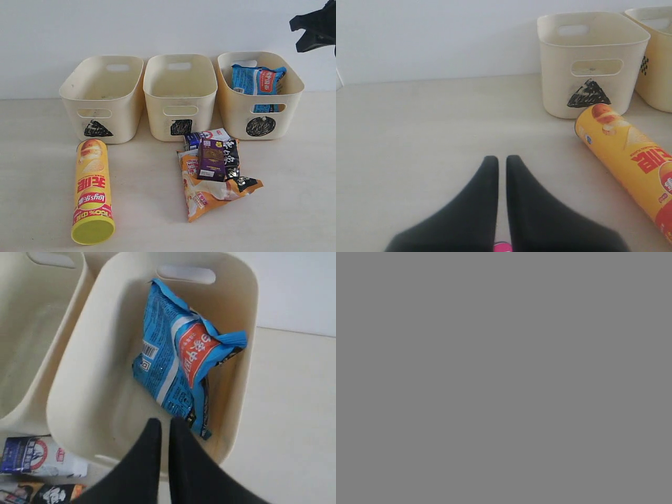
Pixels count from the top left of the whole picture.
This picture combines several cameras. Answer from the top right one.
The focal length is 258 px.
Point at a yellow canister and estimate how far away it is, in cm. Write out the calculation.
Pixel: (630, 157)
Edges: (620, 183), (661, 148)
Span in the image = √((661 - 620)² + (183 - 148)²) = 54 px
Real span ≈ 6.2 cm
Distance from the camera = focal length · real span / span in the image = 258 · 6.2 / 54 = 29.6 cm
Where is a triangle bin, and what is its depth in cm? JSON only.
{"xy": [593, 52], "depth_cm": 39.7}
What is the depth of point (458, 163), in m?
0.410
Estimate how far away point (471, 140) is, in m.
0.461
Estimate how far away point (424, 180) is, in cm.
38.4
